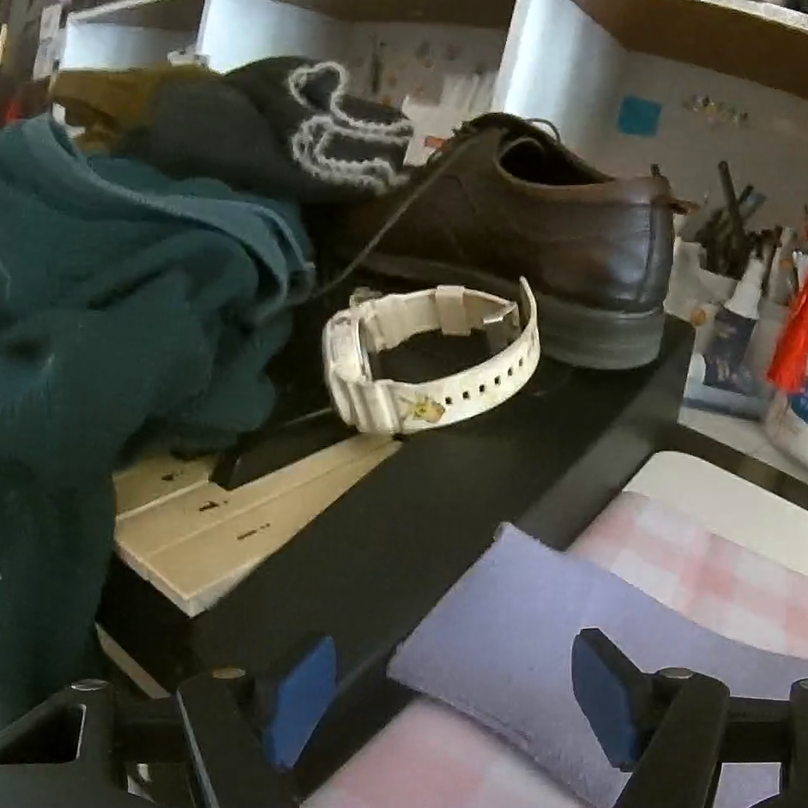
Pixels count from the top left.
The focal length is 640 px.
(1) If you're looking at the white watch in the image and want to look at the brown shoe next, which way do you shift your gaze, left or right?
(a) right (b) left
Solution: (a) right
(2) Would choosing the white watch be an error if the request was for whichever of the white watch and the brown shoe is further left in the image?
(a) no (b) yes
Solution: (a) no
